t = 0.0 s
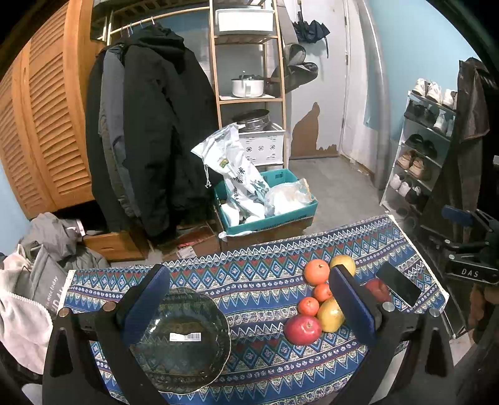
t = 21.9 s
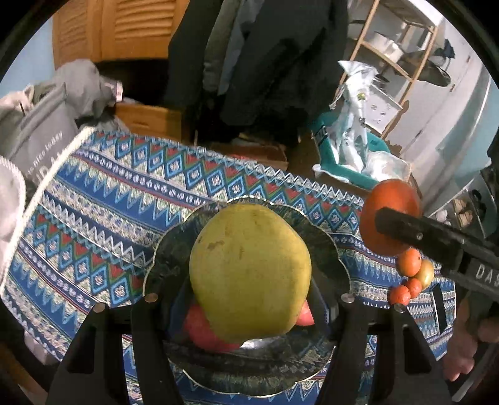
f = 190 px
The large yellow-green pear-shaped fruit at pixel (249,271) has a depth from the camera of 7cm.
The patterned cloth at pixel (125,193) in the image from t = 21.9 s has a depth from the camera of 25cm.
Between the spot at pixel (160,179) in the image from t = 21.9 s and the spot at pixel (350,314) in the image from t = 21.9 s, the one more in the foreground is the spot at pixel (350,314) in the image from t = 21.9 s.
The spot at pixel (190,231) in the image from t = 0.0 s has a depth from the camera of 90cm.
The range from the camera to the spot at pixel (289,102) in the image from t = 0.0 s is 103cm.
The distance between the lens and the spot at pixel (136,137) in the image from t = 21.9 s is 28cm.
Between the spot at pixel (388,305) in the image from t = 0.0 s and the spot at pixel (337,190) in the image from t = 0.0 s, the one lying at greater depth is the spot at pixel (337,190) in the image from t = 0.0 s.
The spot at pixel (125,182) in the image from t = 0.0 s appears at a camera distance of 54cm.
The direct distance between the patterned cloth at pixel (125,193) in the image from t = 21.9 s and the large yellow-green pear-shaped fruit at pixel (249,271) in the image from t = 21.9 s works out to 27cm.
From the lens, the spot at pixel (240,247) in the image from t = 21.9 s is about 8cm away.
